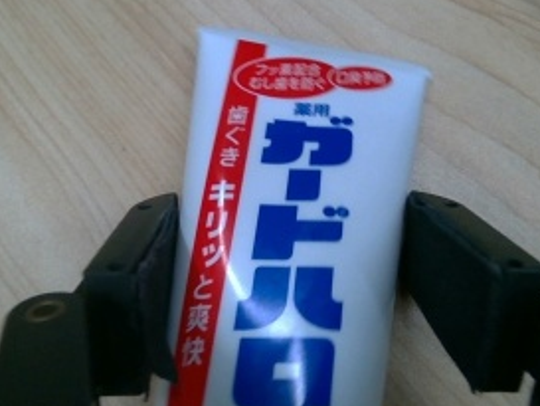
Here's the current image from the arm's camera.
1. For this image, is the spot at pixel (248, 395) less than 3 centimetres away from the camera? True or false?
false
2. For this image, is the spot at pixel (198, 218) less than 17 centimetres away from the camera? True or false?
true
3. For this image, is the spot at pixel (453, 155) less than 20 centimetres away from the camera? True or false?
true
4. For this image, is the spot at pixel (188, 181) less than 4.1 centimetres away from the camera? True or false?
false
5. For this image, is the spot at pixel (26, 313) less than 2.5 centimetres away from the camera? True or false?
false
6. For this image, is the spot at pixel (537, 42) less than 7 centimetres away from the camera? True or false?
false
